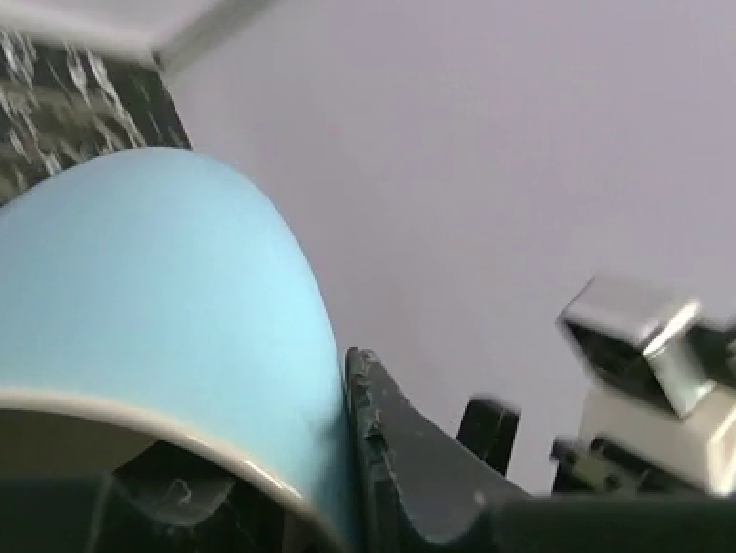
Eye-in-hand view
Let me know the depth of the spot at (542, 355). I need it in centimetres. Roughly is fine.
Estimated at 85 cm.

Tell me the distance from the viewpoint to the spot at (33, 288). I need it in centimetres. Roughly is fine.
Roughly 9 cm.

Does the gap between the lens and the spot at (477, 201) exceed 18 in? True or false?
True

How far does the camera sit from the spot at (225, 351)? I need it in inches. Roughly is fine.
It's roughly 4 in from the lens.

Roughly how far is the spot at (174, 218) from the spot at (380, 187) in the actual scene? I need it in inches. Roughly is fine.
31 in or so.

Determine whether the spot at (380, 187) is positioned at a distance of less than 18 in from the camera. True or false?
False

